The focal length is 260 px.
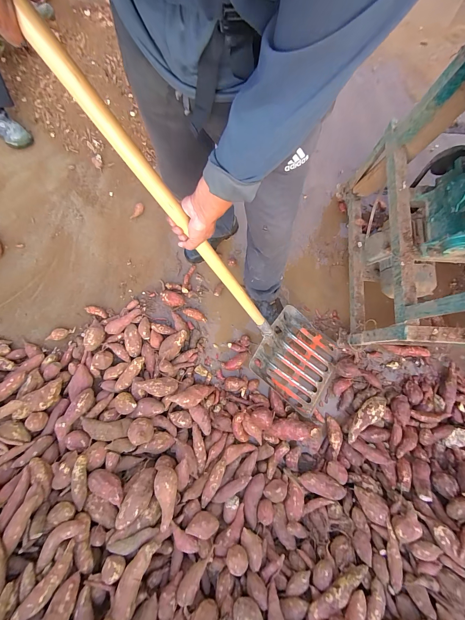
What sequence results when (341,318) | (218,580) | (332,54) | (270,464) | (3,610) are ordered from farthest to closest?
(341,318) > (270,464) > (218,580) > (3,610) > (332,54)

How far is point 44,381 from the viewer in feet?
3.540

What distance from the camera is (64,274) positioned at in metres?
1.249

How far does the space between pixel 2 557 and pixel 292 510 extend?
2.904ft

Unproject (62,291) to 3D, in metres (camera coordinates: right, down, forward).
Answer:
(-0.793, -0.088, 1.231)

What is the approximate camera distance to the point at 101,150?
4.394ft

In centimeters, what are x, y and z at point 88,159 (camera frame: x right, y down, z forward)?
(-73.5, -76.8, 134.4)

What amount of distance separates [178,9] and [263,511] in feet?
4.191

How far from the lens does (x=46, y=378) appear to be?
1.082 meters

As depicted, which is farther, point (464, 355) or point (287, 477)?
point (464, 355)

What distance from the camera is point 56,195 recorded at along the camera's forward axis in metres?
1.336

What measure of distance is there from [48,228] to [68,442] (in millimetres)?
1004

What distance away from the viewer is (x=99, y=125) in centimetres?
41.5

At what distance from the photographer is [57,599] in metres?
0.699

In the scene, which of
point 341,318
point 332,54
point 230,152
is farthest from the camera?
point 341,318

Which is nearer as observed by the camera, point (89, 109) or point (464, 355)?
point (89, 109)

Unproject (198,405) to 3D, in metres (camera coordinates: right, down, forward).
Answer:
(-0.138, 0.389, 1.080)

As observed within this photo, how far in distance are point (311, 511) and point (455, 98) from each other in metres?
1.388

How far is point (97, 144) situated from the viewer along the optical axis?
1.338 metres

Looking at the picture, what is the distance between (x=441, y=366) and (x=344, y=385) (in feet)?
1.519

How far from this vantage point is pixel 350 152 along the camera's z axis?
1438 millimetres

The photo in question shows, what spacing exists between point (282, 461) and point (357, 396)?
0.420 metres

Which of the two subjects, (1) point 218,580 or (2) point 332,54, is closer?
(2) point 332,54
